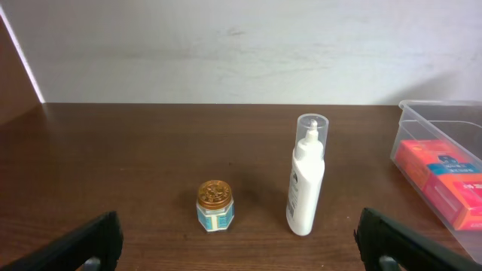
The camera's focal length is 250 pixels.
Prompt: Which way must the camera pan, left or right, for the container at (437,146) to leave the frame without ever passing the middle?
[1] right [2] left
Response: 2

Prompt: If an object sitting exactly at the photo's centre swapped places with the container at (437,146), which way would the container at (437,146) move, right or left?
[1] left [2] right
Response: 1

